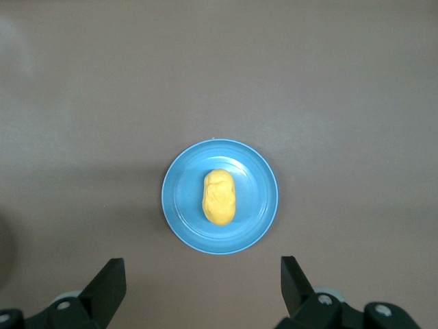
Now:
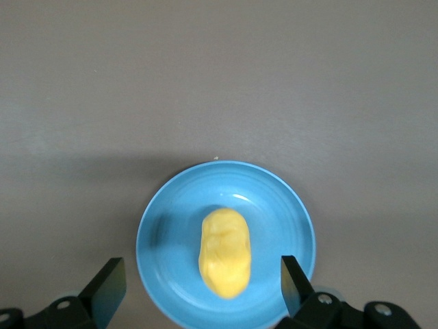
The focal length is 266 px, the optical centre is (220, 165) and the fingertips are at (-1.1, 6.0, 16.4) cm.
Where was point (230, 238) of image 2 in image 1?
[222, 185]
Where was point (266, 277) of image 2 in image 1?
[247, 218]
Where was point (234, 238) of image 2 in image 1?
[224, 185]
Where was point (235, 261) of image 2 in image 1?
[225, 200]
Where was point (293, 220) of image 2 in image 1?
[264, 179]
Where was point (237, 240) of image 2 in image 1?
[226, 187]
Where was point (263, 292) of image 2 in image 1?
[245, 227]
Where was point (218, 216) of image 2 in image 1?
[214, 172]
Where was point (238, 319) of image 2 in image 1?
[228, 244]
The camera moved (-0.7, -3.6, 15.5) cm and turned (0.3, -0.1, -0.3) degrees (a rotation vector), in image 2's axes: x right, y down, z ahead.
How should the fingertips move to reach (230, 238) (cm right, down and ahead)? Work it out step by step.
Match in image 1: (222, 185)
Lens distortion: small
Corrected for the turn = (222, 185) rotated by (-0.3, 0.1, 0.3) degrees = (222, 186)
Disparity in y = 186 - 238 = -52 px
Pixels from centre = 186 - 165 = 21 px
Depth = (focal length * move down - pixels from centre * move ahead) / disparity = (266 * (-3.6) - 21 * 15.5) / (-52) = (-957.6 - 325.5) / (-52) = -1283.1 / (-52) = 24.7 cm
Right of the camera = (x - centre x) * depth / focal length = (230 - 220) * 24.7 / 266 = 0.9 cm
Down from the camera = (y - centre y) * depth / focal length = (238 - 165) * 24.7 / 266 = 6.8 cm
Offset = (right, down, depth) - fingertips = (0.9, 6.8, 24.7) - (-1.1, 6.0, 16.4) = (2.0, 0.8, 8.3) cm
Between the fingers? no
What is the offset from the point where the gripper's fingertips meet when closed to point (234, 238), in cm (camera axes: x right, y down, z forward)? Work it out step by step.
Match in image 1: (224, 185)
Lens distortion: small
Corrected for the turn = (224, 185) rotated by (-0.3, 0.1, 0.3) degrees = (224, 186)
Disparity in y = 186 - 238 = -52 px
Pixels from centre = 186 - 165 = 21 px
Depth = (focal length * move down - pixels from centre * move ahead) / disparity = (266 * (-3.6) - 21 * 15.5) / (-52) = (-957.6 - 325.5) / (-52) = -1283.1 / (-52) = 24.7 cm
Right of the camera = (x - centre x) * depth / focal length = (234 - 220) * 24.7 / 266 = 1.3 cm
Down from the camera = (y - centre y) * depth / focal length = (238 - 165) * 24.7 / 266 = 6.8 cm
Offset = (right, down, depth) - fingertips = (1.3, 6.8, 24.7) - (-1.1, 6.0, 16.4) = (2.4, 0.8, 8.3) cm
Between the fingers? no
